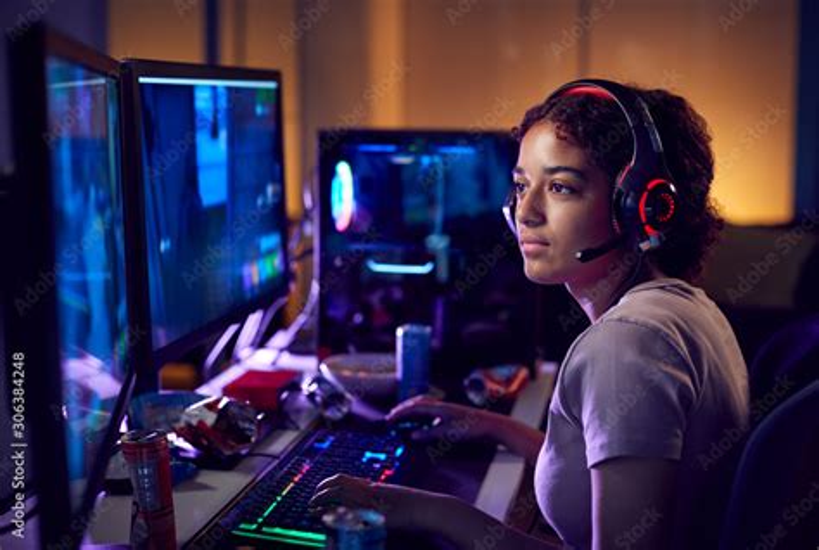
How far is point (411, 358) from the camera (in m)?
1.74
